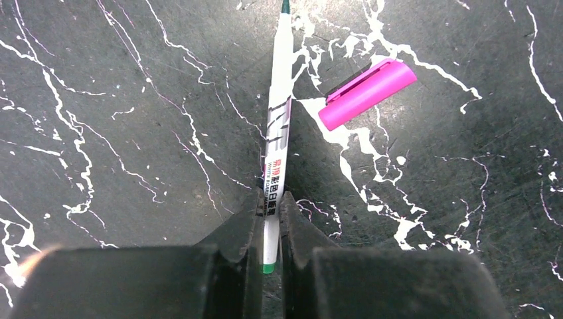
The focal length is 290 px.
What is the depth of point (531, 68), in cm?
12.2
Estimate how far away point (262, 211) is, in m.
0.118
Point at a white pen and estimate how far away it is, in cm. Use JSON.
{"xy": [282, 86], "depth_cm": 12.2}
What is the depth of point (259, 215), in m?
0.109
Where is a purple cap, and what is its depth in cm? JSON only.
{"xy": [390, 76], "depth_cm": 11.8}
